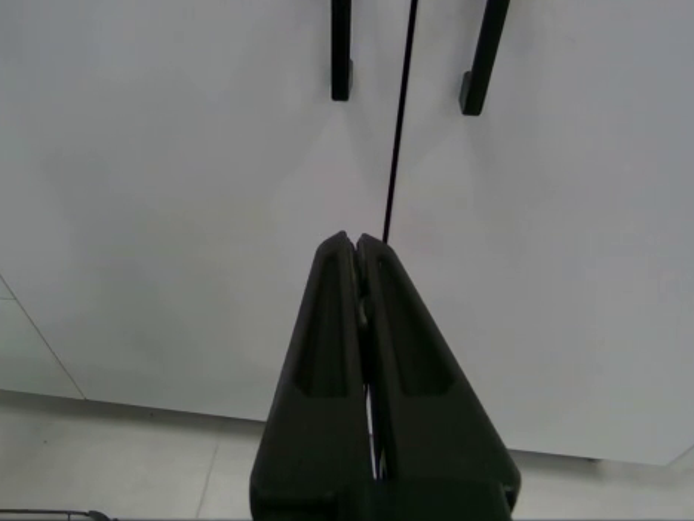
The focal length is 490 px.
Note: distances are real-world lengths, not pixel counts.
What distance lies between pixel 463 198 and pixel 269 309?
21.6cm

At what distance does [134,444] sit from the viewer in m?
0.704

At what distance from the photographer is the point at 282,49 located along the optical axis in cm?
27.2

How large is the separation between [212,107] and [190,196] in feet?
0.271

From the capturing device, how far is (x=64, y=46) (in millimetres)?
279

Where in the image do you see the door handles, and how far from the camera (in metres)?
(341, 46), 0.248 metres

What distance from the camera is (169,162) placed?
338mm

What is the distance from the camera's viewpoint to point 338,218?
0.367 metres

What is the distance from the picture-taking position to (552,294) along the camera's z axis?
0.410 m

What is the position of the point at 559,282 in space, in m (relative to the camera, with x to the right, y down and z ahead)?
(0.171, 0.018, 0.399)

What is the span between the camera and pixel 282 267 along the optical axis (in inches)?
16.31

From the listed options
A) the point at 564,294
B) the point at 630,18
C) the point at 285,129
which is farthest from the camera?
the point at 564,294

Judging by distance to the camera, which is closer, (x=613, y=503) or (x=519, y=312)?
(x=519, y=312)

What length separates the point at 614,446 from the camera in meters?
0.608

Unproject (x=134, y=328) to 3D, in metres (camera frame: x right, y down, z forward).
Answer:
(-0.230, 0.074, 0.508)

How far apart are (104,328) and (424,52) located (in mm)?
438

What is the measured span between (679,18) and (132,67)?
299 mm

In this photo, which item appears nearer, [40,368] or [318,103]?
[318,103]
